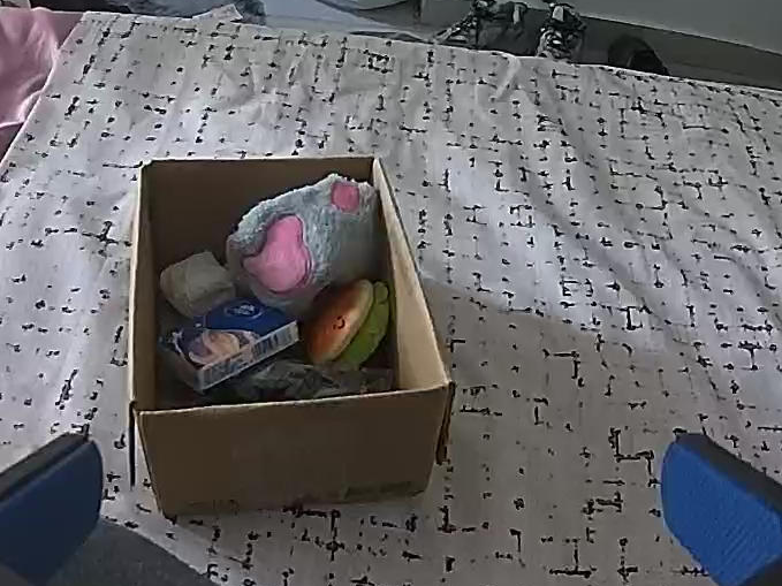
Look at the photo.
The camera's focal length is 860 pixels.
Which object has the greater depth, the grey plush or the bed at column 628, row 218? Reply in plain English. In this photo, of the grey plush and the bed, the more distant one is the bed.
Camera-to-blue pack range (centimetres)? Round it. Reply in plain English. Looking through the camera, the blue pack is about 48 cm away.
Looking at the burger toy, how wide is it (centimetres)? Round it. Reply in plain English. The span of the burger toy from edge to edge is 5 cm.
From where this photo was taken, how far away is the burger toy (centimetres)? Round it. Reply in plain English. From the viewpoint of this photo, the burger toy is 50 cm away.
